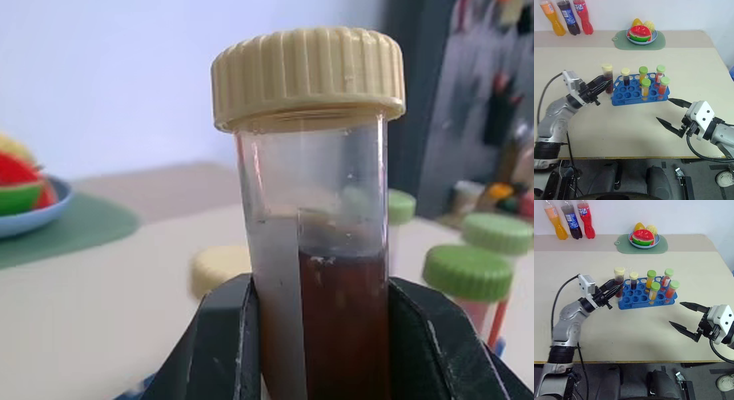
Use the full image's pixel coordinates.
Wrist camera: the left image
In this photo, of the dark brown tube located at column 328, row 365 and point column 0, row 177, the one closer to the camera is the dark brown tube located at column 328, row 365.
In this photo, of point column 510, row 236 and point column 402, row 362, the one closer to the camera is point column 402, row 362.
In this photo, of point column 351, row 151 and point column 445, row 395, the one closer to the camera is point column 445, row 395.
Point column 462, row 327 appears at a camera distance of 7.4 centimetres.
